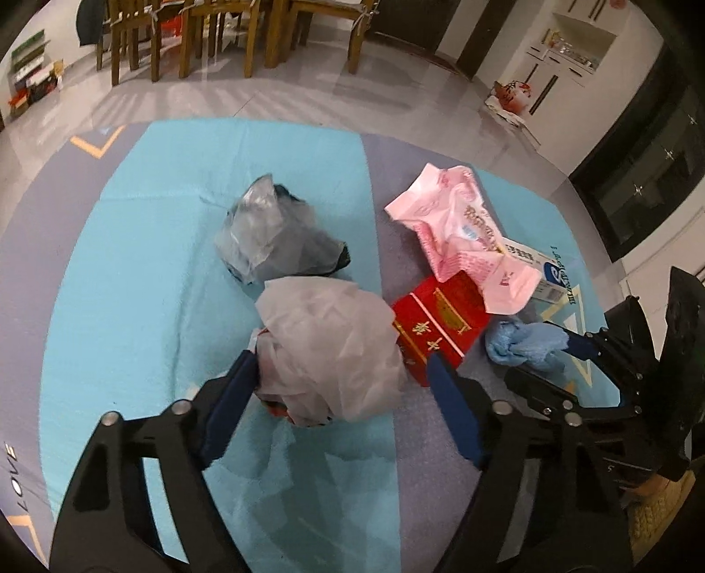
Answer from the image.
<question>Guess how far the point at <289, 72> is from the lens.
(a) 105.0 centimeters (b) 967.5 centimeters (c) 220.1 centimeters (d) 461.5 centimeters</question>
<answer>a</answer>
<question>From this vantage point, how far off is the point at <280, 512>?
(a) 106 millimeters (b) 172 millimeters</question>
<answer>a</answer>
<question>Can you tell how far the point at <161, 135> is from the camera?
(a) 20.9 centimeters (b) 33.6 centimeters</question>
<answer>a</answer>
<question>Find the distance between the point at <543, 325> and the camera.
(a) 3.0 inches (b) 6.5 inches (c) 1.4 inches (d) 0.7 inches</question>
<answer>b</answer>
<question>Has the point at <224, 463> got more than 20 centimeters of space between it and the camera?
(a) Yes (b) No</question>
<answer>b</answer>
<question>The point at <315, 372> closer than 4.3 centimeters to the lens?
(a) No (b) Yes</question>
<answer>a</answer>
